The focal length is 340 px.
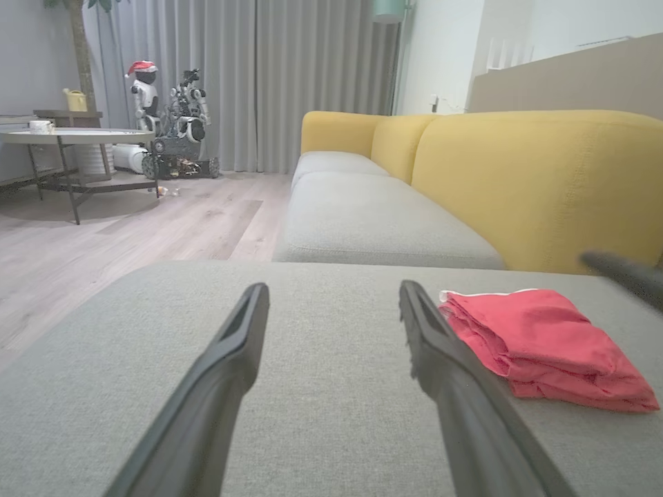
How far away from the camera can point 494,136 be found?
3.344ft

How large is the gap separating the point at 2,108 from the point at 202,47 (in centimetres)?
186.1

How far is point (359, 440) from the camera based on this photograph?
264 mm

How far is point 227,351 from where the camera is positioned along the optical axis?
0.07 metres

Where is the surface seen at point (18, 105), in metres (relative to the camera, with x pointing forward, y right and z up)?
(2.381, -2.261, 1.041)

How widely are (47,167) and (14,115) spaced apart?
501mm

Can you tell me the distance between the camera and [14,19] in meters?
2.27

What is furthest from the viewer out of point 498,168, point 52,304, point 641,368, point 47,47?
point 47,47

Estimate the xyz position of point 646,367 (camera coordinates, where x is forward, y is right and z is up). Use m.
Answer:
(0.357, 0.351, -0.133)

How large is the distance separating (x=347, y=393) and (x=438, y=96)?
2427mm

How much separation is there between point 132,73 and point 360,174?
289.2 centimetres

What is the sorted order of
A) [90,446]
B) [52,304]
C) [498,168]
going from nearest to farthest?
[90,446] → [498,168] → [52,304]

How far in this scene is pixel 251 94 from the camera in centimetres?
360.5

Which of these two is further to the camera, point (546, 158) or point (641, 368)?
point (546, 158)

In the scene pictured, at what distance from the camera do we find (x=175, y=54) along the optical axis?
11.270ft

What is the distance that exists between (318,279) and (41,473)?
371 millimetres

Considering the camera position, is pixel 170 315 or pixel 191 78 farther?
pixel 191 78

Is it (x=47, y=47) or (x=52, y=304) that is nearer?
(x=52, y=304)

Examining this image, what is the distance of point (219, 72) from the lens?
3516 millimetres

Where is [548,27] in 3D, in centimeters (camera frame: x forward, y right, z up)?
(162.2, 104.9, 107.1)

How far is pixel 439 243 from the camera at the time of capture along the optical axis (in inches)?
32.66

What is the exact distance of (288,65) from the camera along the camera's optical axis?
11.592 ft

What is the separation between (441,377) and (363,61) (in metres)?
4.01
